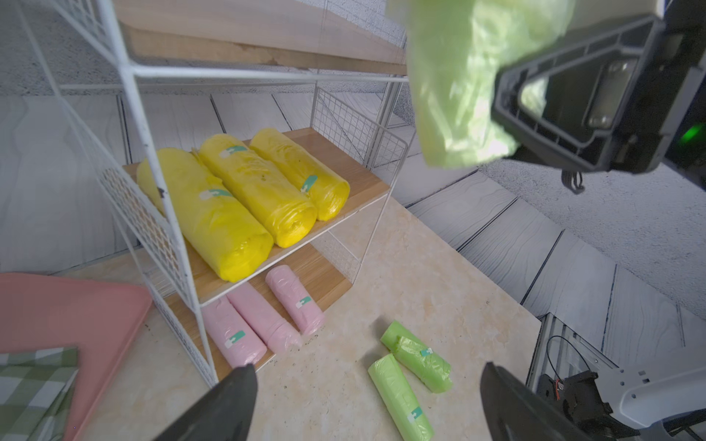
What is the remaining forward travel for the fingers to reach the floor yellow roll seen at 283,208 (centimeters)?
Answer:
15.6 centimeters
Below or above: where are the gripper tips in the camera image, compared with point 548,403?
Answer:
Above
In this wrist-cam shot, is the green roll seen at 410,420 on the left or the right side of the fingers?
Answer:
Right
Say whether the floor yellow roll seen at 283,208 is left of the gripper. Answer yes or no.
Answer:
Yes
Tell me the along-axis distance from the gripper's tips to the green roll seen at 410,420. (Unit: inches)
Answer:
6.0 inches
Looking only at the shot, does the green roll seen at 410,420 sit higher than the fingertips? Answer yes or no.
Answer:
No
